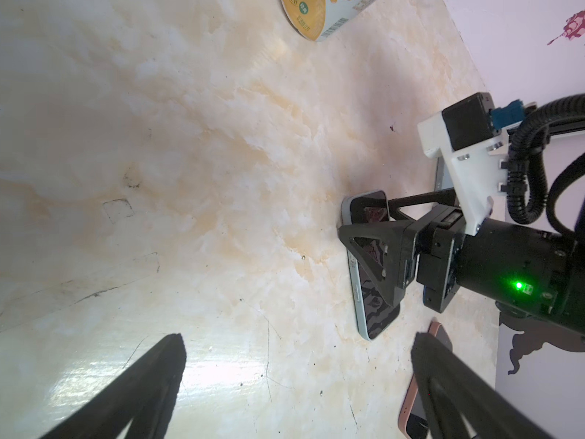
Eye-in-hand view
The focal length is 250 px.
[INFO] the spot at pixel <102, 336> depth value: 14 cm
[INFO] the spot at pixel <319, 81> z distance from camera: 24 cm
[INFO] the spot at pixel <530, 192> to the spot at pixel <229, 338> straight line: 24 cm
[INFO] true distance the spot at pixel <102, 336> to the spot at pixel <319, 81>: 25 cm
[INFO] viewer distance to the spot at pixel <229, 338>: 18 cm
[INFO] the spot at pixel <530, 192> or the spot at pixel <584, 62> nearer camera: The spot at pixel <530, 192>
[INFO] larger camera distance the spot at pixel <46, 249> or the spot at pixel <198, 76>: The spot at pixel <198, 76>
